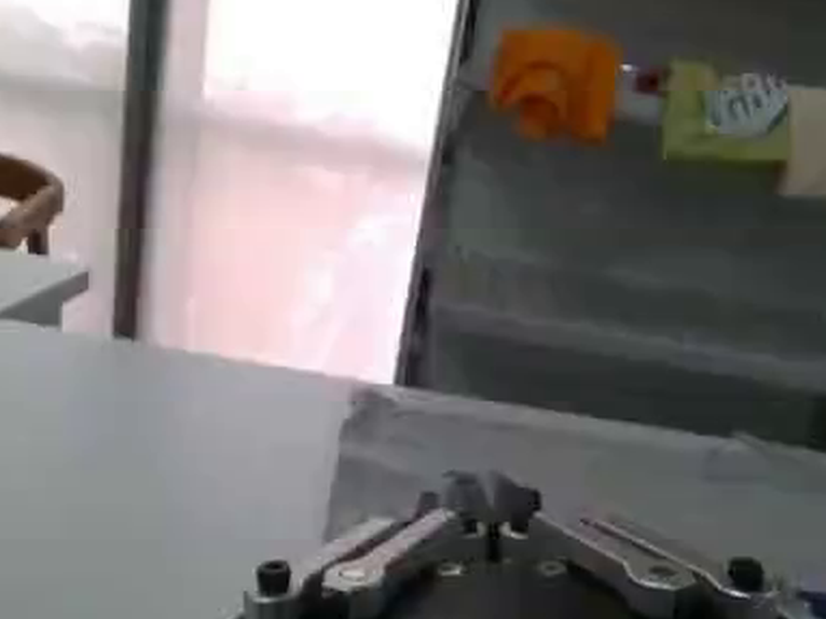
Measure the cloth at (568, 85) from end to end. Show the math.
Physical size ≈ 18.3 cm
Opposite edges: (491, 76), (616, 92)
Size in the image = √((616 - 491)² + (92 - 76)²) = 126 px
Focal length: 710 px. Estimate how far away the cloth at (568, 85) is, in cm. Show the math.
Distance = focal length · physical size / size in the image = 710 · 18.3 / 126 = 103.1 cm
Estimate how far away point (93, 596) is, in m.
0.307
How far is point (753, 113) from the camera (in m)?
1.056
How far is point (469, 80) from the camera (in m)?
1.111
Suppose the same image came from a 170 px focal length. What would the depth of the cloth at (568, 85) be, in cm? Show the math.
Distance = focal length · physical size / size in the image = 170 · 18.3 / 126 = 24.7 cm
